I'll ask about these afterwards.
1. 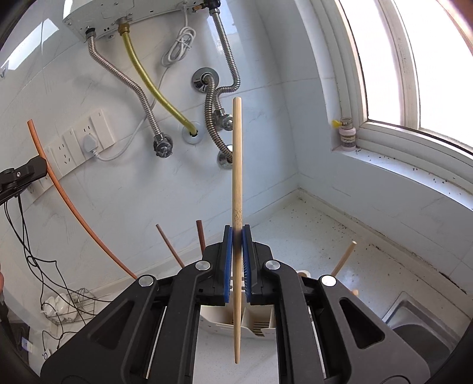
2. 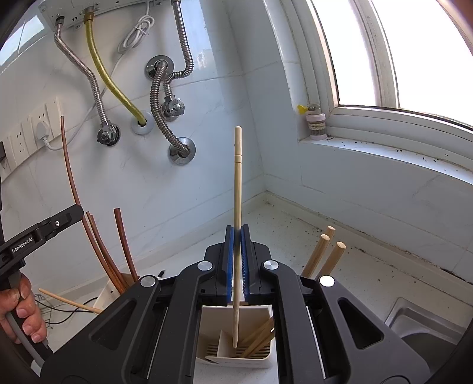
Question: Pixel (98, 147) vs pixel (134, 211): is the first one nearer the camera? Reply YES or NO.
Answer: YES

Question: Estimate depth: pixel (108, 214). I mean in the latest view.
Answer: ~13.7 in

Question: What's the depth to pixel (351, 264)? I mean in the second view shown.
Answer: ~11.6 in

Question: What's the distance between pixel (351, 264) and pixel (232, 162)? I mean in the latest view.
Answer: ~15.3 in

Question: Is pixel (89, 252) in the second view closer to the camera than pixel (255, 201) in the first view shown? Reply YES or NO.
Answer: YES

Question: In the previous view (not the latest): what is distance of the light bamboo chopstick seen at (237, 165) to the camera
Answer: ~5.2 in

